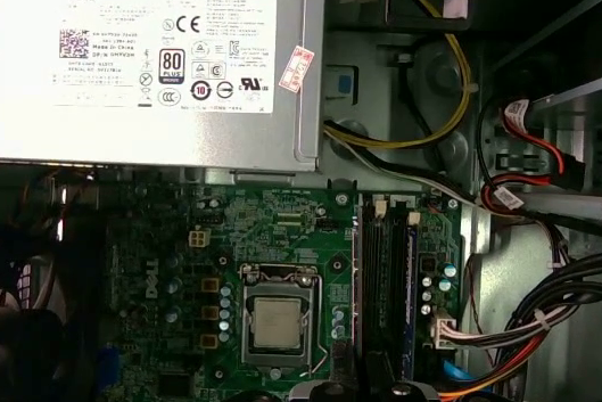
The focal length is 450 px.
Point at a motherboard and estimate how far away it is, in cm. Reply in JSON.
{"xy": [237, 284], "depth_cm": 29.4}
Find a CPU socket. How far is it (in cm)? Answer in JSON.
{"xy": [278, 306], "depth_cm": 29.0}
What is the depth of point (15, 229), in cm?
20.6
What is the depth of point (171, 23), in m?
0.153
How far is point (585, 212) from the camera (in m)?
0.174
